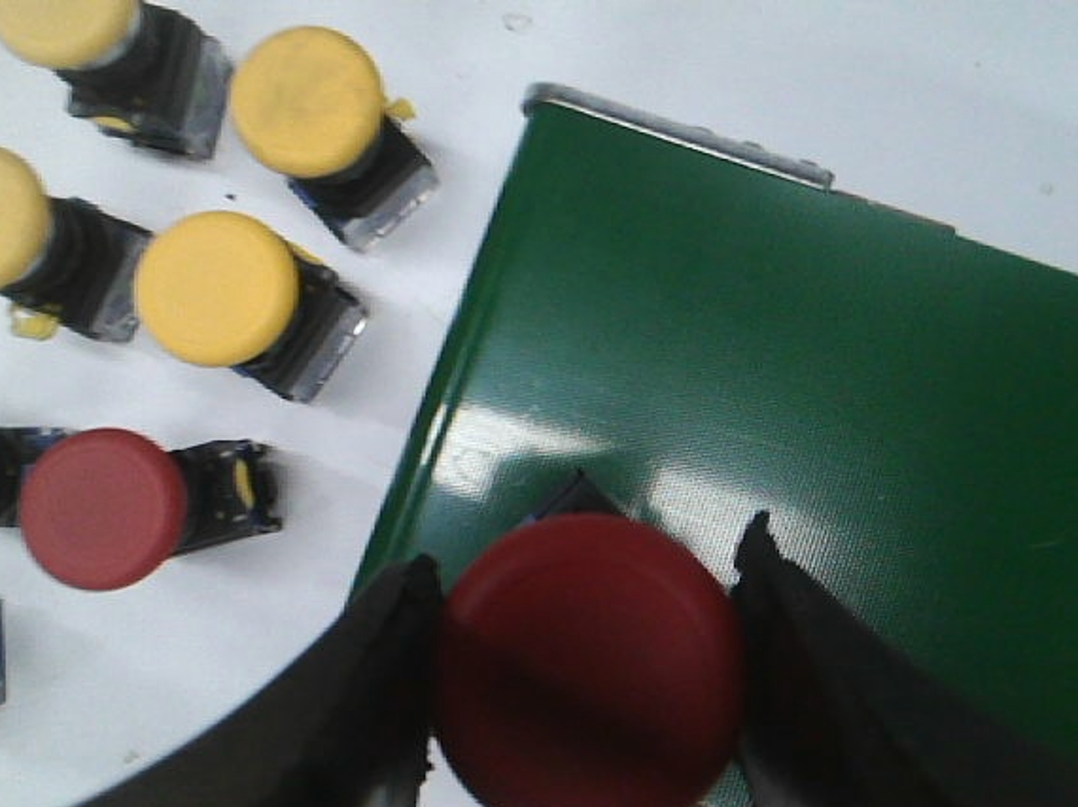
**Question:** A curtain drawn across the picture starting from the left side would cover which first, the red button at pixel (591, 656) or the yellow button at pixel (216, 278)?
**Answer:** The yellow button

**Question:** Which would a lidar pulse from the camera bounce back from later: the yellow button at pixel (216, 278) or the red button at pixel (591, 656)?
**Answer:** The yellow button

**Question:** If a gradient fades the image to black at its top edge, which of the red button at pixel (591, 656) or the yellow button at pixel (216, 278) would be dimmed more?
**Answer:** The yellow button

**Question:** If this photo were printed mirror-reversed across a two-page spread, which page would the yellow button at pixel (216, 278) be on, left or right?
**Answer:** Right

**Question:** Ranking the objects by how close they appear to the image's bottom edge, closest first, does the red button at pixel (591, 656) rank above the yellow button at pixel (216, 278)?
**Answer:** Yes

